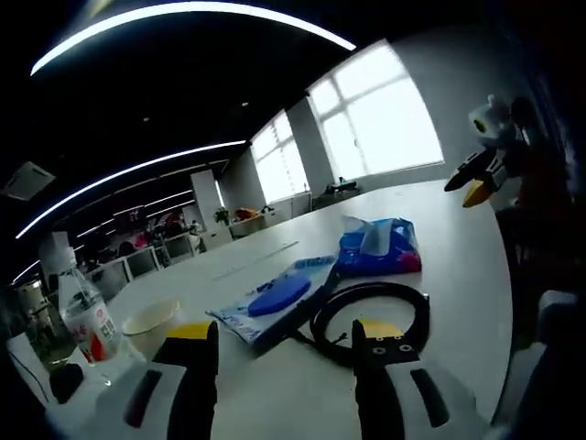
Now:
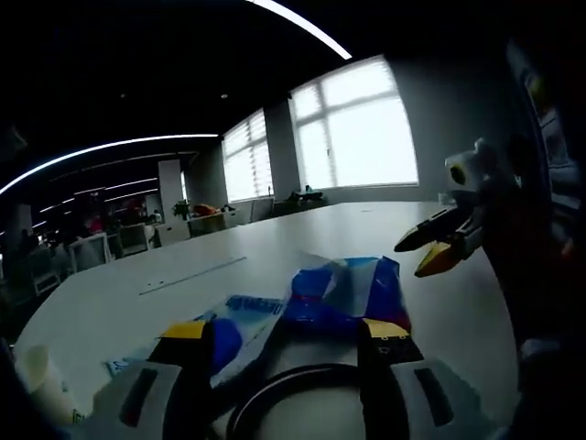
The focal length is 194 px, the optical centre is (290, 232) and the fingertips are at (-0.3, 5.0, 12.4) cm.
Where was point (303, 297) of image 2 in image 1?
[348, 250]
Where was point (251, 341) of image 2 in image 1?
[316, 281]
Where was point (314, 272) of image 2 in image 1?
[354, 233]
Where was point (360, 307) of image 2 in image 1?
[384, 248]
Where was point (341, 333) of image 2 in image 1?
[375, 268]
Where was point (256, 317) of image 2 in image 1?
[317, 269]
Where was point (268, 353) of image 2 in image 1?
[329, 286]
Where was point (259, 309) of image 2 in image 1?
[318, 264]
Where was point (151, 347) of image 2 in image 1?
[246, 300]
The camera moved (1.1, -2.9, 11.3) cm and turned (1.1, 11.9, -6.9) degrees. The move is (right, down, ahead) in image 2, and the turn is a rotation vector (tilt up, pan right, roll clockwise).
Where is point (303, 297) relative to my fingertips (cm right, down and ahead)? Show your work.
Same point in image 1: (348, 250)
Lens distortion: small
With the camera's turn undone = (348, 250) rotated by (-1.1, -11.9, 6.9) degrees = (304, 257)
Shift in y = 257 − 297 = -40 px
Pixels from centre = 257 − 232 = 25 px
Depth = (focal length × move down − pixels from centre × move ahead) ÷ shift = (194 × (-2.9) − 25 × 11.3) ÷ (-40) = (-562.6 − 282.5) ÷ (-40) = -845.1 ÷ (-40) = 21.1 cm
Right of the camera ≈ 1.5 cm
Down from the camera ≈ 7.4 cm
From the fingertips = (right, down, depth) − fingertips = (1.5, 7.4, 21.1) − (-0.3, 5.0, 12.4) = (1.8, 2.4, 8.7) cm
Between the fingers? no
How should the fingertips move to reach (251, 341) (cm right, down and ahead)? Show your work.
Same point in image 1: (316, 281)
Lens distortion: too large to triangulate
Depth by eye ≈ 16.5 cm
Right of the camera ≈ -3.8 cm
Down from the camera ≈ 10.6 cm
From the fingertips = (right, down, depth) − fingertips = (-3.8, 10.6, 16.5) − (-0.3, 5.0, 12.4) = (-3.5, 5.6, 4.1) cm
Between the fingers? no
